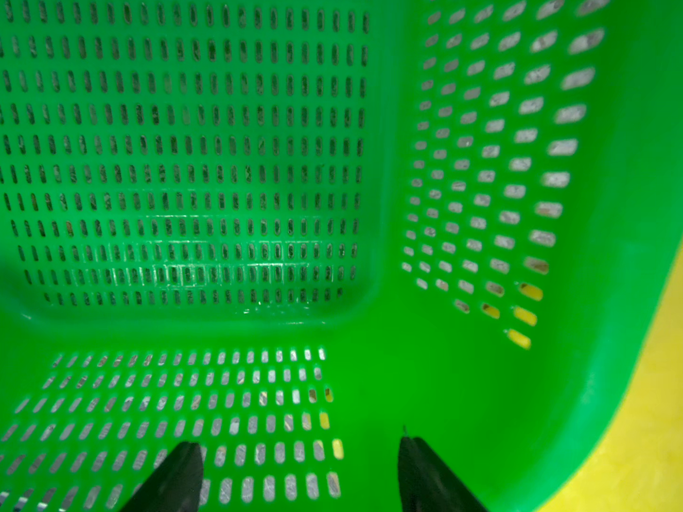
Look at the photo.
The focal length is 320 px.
Input: What depth would a depth sensor at the camera report for the perforated wall @ column 493, row 177? Roughly is fine.
Output: 15 centimetres
Input: Give me the depth of the spot at pixel column 295, row 65. Roughly is fine.
Output: 18 centimetres
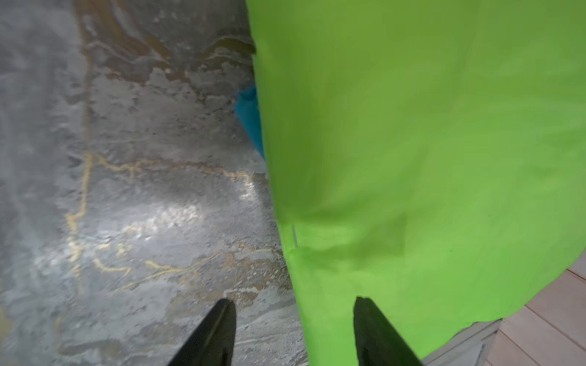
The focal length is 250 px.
Input: What depth would a depth sensor at the camera report for the spot at pixel column 91, row 273? Roughly is fine.
Output: 12 centimetres
Input: Give me the depth of the bare marble table @ column 111, row 201. Roughly is fine.
Output: 11 centimetres
